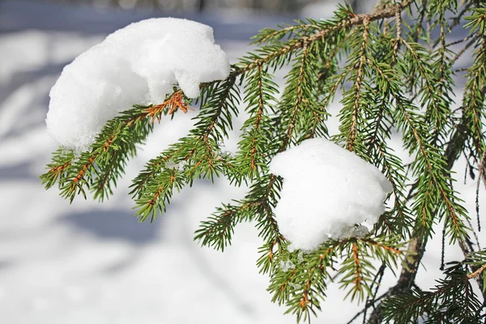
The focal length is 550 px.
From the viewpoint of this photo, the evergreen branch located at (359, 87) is 49.7 centimeters away.
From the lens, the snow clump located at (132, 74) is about 49.8 centimeters away.
